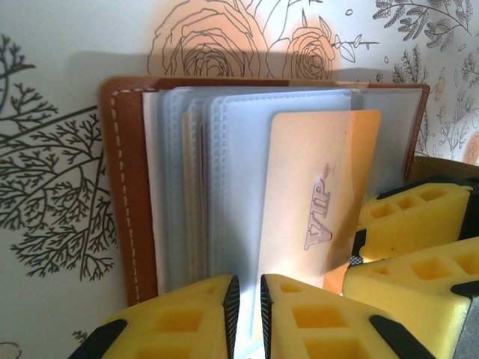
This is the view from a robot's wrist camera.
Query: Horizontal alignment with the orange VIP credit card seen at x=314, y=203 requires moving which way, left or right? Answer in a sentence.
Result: Horizontally, the orange VIP credit card seen at x=314, y=203 is offset from the gripper to the right.
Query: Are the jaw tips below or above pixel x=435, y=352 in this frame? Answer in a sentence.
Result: In the frame, the jaw tips are above pixel x=435, y=352.
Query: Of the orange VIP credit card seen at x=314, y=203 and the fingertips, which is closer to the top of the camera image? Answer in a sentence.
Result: The orange VIP credit card seen at x=314, y=203 is nearer the top of the camera image than the fingertips.
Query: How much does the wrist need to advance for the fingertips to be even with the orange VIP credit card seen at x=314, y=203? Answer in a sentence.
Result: The forward offset of the orange VIP credit card seen at x=314, y=203 from the gripper's fingertips along the approach axis is 1.9 centimetres.
